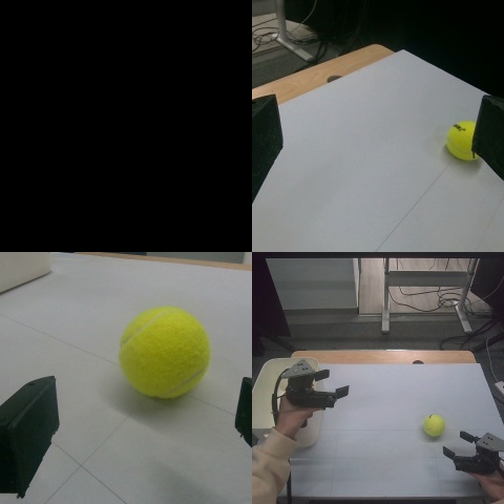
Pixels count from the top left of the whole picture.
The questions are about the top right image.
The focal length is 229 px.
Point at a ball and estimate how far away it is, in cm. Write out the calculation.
Location: (462, 140)
Edge pixels: (459, 122), (463, 159)
Size in pixels = √((463 − 459)² + (159 − 122)²) = 37 px
Real size ≈ 6.3 cm
Depth = focal length × real size ÷ size in pixels = 229 × 6.3 ÷ 37 = 39.0 cm
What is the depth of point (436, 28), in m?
1.249
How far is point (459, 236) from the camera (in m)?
0.303
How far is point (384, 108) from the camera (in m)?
0.472
